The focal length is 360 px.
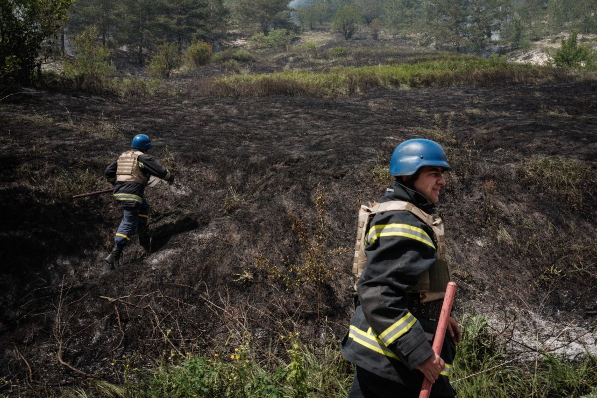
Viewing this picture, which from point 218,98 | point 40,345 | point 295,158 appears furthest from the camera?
point 218,98

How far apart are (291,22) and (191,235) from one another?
46608mm

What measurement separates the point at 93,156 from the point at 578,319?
7.28 metres

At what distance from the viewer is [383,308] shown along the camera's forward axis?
4.92 ft

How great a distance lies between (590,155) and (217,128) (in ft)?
24.1

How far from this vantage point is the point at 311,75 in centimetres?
1562

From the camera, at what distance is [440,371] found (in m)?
1.48

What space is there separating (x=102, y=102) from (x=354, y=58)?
746 inches

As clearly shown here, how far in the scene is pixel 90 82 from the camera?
428 inches

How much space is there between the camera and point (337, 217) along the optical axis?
17.0 ft

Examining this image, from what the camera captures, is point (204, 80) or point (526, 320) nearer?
point (526, 320)

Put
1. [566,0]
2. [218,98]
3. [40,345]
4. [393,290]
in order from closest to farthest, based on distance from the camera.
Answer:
[393,290] < [40,345] < [218,98] < [566,0]

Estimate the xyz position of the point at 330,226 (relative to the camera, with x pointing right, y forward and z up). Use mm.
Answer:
(453, 5031, -392)

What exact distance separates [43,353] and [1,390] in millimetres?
475

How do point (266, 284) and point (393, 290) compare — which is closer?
point (393, 290)

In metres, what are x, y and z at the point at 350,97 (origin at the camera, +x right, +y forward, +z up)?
(1.82, 12.35, 3.52)

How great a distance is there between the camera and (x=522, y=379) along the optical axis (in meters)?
2.74

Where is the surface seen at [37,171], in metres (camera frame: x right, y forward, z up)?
(-4.11, 5.60, 0.44)

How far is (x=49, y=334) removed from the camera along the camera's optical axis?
3.73m

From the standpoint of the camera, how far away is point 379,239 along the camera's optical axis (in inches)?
65.6

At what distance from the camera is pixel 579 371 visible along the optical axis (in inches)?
104

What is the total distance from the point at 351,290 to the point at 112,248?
3359mm

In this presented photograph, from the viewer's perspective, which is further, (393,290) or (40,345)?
(40,345)
